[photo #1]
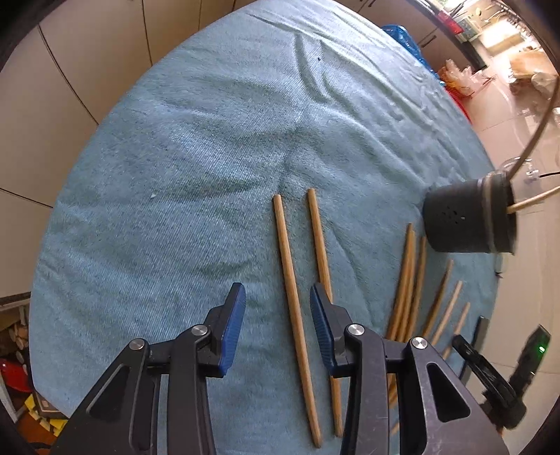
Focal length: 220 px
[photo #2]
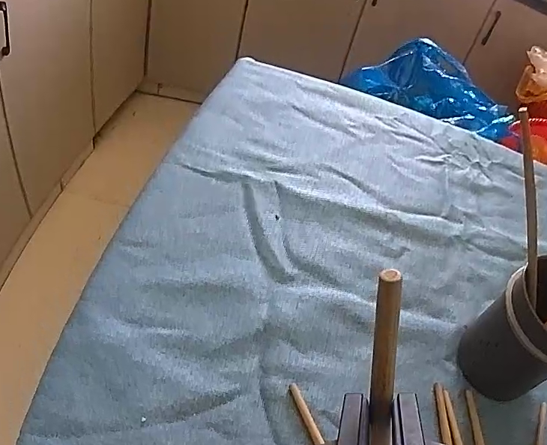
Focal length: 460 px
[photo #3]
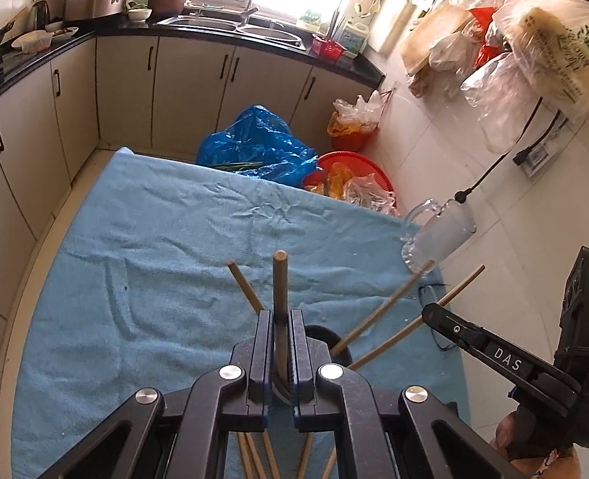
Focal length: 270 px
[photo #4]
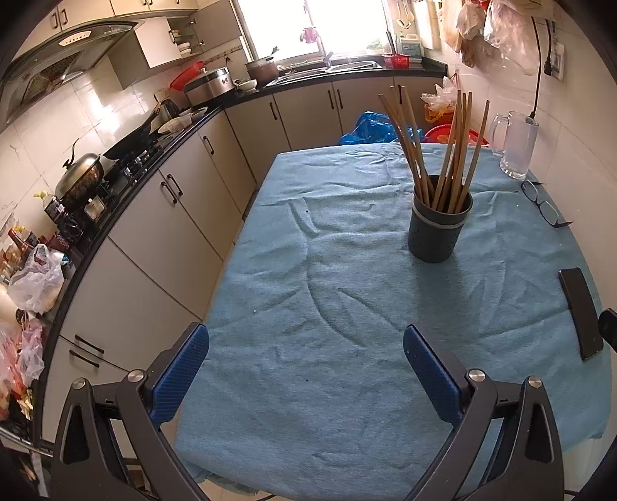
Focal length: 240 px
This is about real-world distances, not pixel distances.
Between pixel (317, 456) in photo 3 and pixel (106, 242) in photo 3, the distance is 16 inches.
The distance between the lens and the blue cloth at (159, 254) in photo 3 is 13 inches.
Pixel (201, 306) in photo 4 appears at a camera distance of 44 inches.
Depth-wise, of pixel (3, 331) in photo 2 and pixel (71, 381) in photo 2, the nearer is pixel (71, 381) in photo 2.
